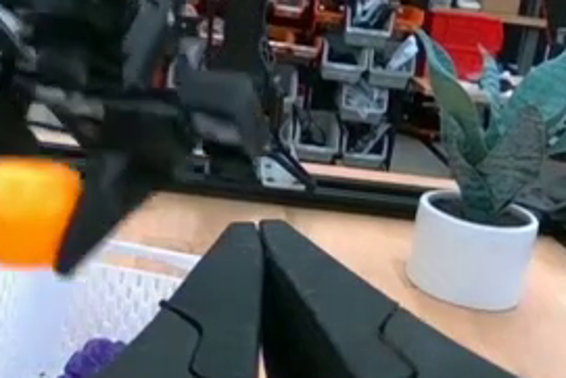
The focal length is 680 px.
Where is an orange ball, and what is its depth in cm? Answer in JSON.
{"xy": [26, 189], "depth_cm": 29.0}
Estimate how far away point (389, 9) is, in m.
2.217
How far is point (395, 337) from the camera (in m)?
0.066
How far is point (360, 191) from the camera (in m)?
0.788
